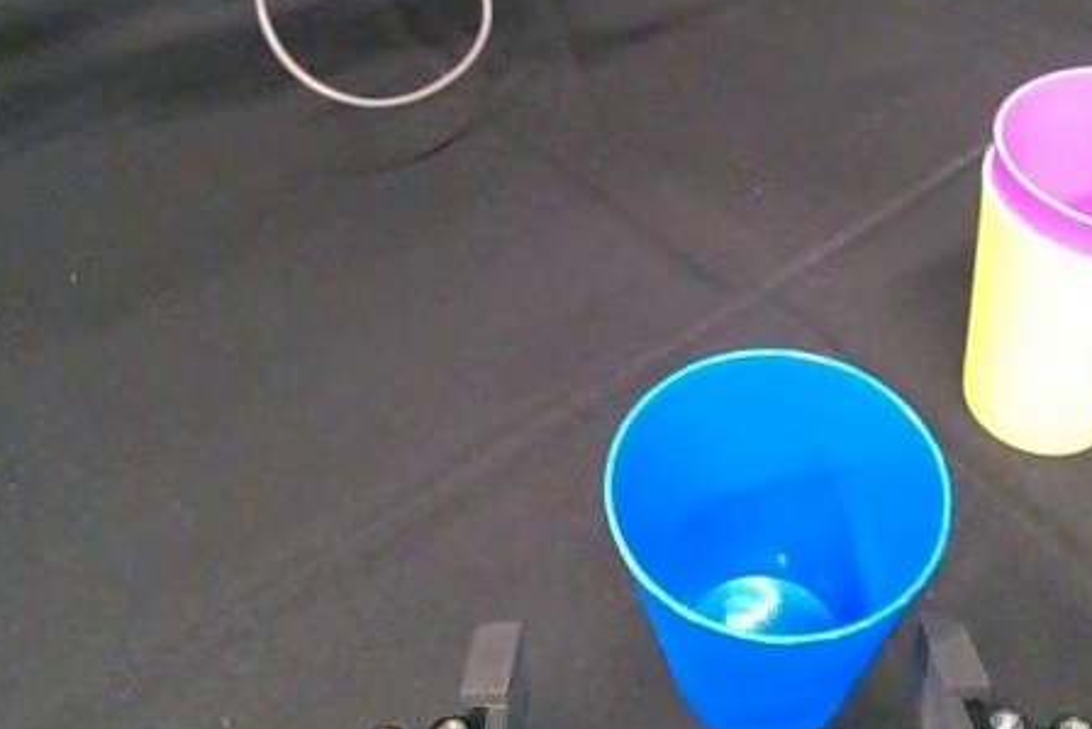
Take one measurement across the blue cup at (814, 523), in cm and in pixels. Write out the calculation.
True span ~ 6.0 cm
Edge pixels: (641, 596), (947, 468)
Apparent span = sqrt((947 - 641)**2 + (596 - 468)**2) = 332 px
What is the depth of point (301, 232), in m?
0.353
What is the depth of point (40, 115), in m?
0.408
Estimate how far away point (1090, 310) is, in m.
0.220
